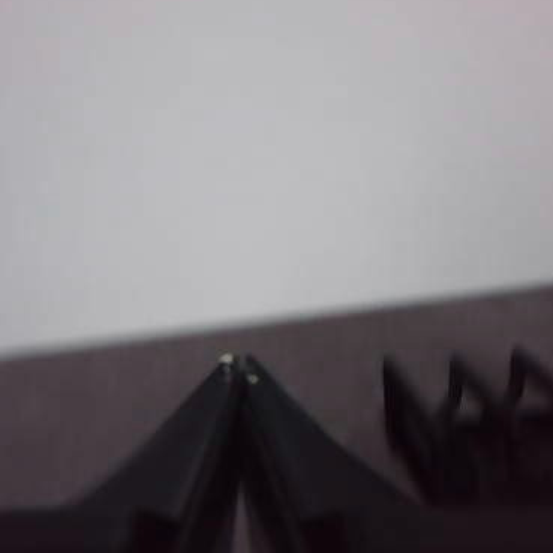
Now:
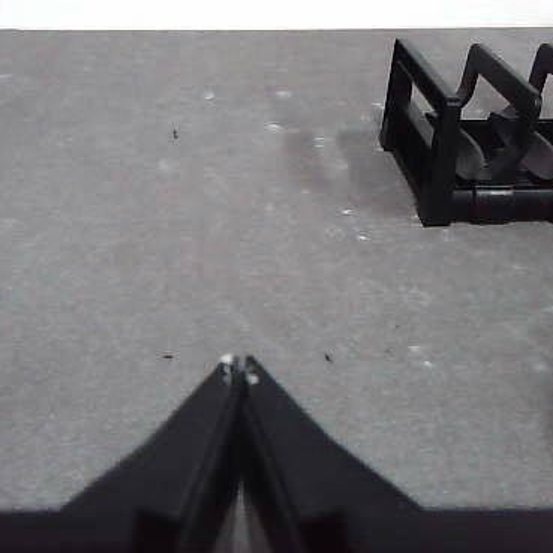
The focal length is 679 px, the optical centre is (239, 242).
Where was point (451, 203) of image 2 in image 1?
hidden
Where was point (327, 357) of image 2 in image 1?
out of view
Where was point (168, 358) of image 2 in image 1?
out of view
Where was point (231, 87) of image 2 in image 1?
hidden
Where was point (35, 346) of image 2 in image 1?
out of view
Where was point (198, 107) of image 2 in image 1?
hidden
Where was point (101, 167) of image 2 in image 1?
hidden
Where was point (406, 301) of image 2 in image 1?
out of view
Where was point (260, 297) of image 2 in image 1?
out of view
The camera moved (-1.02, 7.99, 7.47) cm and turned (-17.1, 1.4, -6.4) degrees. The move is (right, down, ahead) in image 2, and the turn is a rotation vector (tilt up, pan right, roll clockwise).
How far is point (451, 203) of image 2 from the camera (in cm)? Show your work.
Same point in image 1: hidden, so can't triangulate
Estimated depth ≈ 40.5 cm
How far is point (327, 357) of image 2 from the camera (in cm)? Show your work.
Same point in image 1: out of view, so can't triangulate
Estimated depth ≈ 30.8 cm
